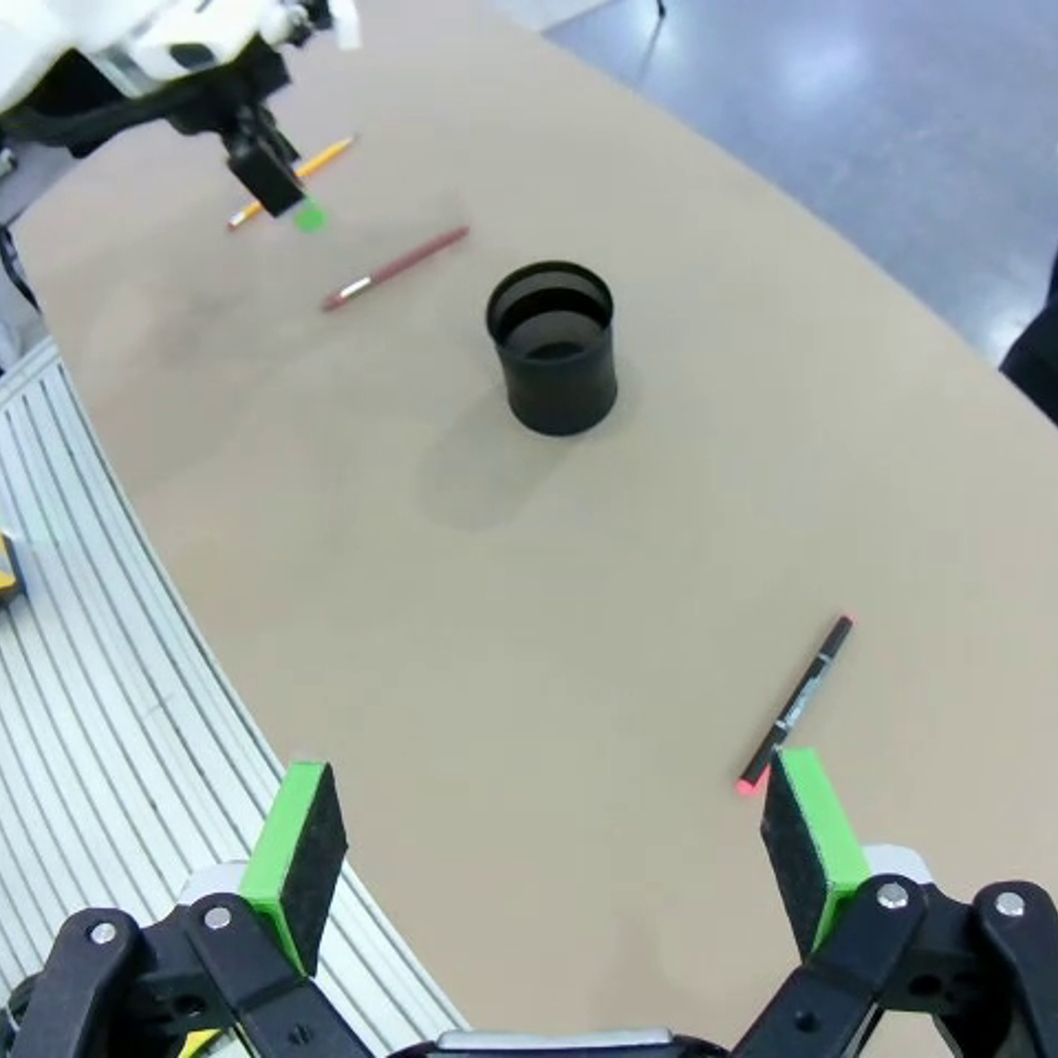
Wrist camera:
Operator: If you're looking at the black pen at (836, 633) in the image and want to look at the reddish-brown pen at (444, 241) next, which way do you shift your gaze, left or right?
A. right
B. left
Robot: B
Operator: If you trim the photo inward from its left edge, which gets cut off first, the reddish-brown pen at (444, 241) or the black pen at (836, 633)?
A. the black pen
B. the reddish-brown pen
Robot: B
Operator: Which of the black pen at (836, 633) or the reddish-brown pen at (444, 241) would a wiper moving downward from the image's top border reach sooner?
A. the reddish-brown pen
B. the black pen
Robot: A
